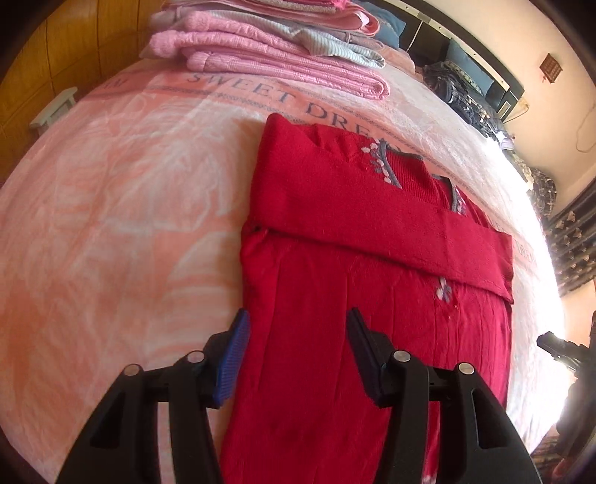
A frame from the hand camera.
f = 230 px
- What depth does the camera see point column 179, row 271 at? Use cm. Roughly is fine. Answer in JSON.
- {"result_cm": 15}
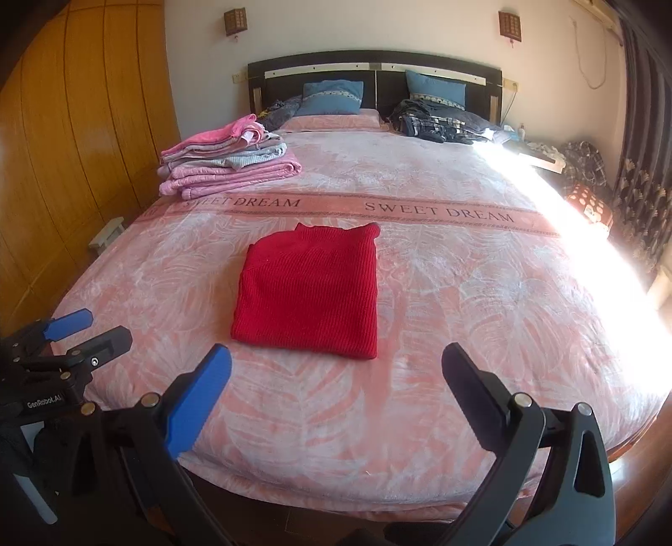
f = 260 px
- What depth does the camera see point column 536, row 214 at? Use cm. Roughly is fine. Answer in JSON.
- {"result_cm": 61}
